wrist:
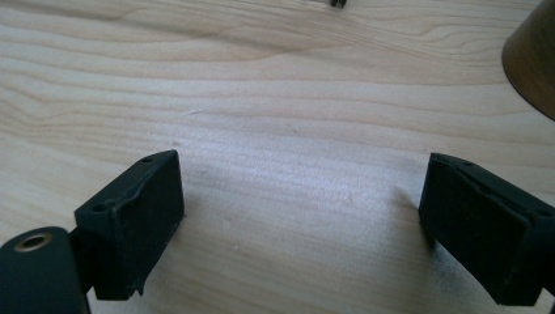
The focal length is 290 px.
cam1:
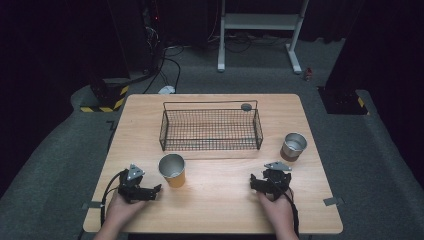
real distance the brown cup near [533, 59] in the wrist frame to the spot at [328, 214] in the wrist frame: 107 mm
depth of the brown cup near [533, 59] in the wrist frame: 116 mm
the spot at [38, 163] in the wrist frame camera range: 108 mm
